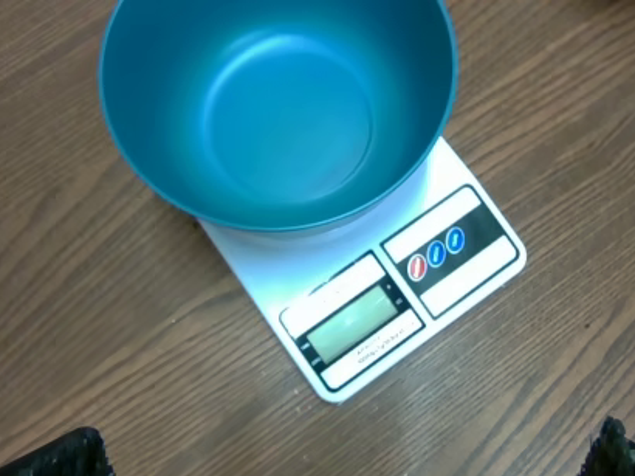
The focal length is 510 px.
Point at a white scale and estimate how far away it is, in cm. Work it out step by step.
Location: (361, 286)
Opposite edges: (264, 318), (473, 175)
Span in the image = sqrt((473 - 264)**2 + (318 - 175)**2) = 253 px
Real span ~ 15.2 cm
Distance = focal length * real span / span in the image = 510 * 15.2 / 253 = 30.6 cm
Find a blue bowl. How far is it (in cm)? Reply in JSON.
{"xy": [279, 98], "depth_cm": 29.8}
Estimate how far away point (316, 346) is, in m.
0.29
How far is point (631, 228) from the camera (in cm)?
32.4
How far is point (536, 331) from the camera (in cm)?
31.0
